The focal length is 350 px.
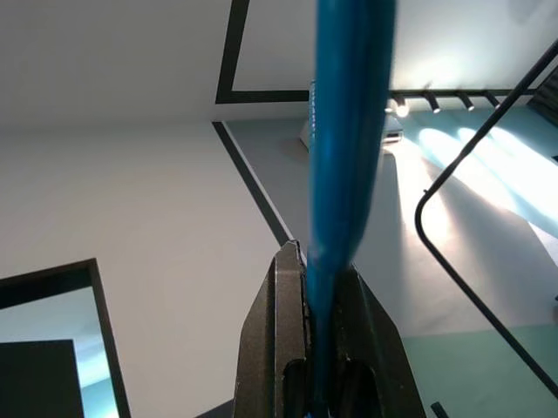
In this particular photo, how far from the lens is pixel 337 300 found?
2.89 inches

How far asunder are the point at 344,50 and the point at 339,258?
36 mm

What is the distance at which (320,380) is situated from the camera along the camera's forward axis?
0.072 meters

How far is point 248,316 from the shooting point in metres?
0.075

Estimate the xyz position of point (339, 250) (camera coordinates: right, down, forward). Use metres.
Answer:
(0.012, 0.009, 0.065)

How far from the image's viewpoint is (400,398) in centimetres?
6.1

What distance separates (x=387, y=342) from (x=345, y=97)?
0.047 meters

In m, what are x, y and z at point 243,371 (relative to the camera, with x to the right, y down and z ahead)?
(-0.006, 0.032, 0.065)

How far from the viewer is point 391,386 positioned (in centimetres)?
6.2

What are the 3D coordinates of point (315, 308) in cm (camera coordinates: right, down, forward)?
(0.8, 2.2, 7.3)

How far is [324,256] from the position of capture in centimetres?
6.7

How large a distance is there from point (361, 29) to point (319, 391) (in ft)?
0.225

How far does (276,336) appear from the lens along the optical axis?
6.8 cm

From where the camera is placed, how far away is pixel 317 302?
72mm

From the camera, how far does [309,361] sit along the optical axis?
67mm
